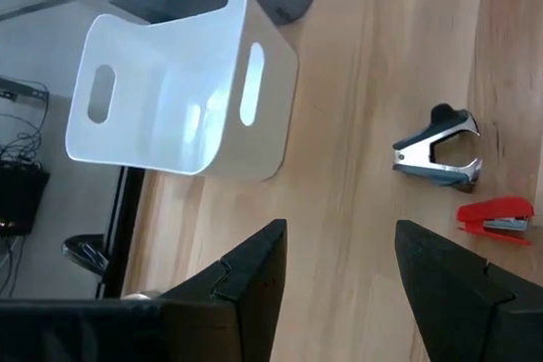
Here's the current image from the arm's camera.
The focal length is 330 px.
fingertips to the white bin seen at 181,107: 29.8 cm.
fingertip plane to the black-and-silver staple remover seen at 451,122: 9.7 cm.
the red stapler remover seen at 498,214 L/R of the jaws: Right.
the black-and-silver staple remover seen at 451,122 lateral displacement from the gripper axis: Right: 7.2 cm.
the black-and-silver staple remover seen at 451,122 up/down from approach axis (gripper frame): Up: 2.4 cm.
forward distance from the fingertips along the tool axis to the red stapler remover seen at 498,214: 7.0 cm.
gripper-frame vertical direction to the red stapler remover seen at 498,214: Down.
